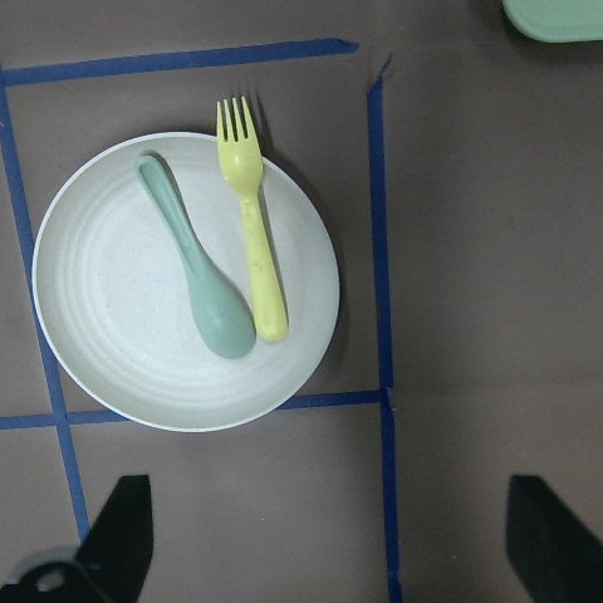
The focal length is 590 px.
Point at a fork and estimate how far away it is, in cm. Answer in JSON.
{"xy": [238, 147], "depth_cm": 35.3}
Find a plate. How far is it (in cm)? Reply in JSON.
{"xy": [109, 283], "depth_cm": 41.1}
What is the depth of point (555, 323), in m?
0.416
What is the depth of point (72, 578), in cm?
9.8
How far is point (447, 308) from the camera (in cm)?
41.4
